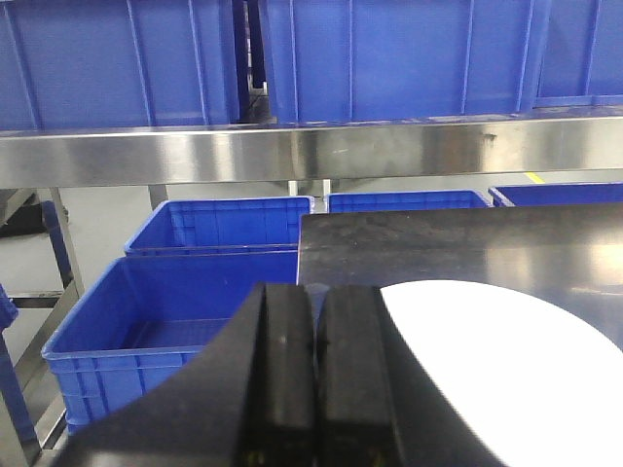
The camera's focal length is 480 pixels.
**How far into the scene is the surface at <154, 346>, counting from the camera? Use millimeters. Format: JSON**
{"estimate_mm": 977}

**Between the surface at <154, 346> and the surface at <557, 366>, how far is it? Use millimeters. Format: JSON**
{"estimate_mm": 835}

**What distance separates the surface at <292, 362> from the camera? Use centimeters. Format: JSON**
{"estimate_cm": 9.0}

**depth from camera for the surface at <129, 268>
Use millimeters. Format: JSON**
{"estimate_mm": 1019}

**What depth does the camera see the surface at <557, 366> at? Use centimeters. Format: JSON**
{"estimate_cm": 29.8}

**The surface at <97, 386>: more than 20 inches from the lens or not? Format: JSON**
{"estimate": true}

